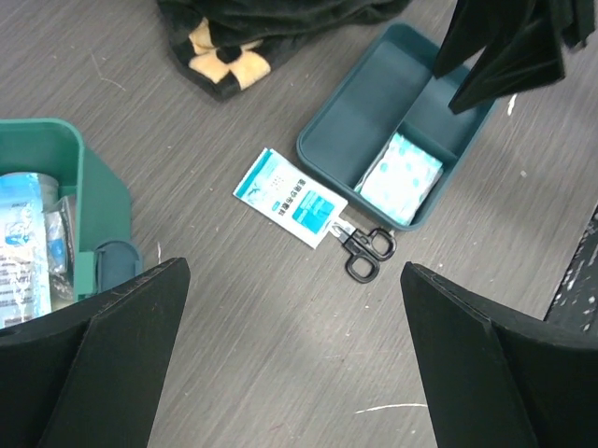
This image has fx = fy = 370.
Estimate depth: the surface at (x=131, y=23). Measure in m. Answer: 0.40 meters
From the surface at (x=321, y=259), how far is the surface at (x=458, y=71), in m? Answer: 0.28 meters
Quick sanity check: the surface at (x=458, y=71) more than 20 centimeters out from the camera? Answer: yes
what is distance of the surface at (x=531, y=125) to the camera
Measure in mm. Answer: 447 millimeters
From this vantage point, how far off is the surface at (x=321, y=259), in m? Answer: 0.38 meters
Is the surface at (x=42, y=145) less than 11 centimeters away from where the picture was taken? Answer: no
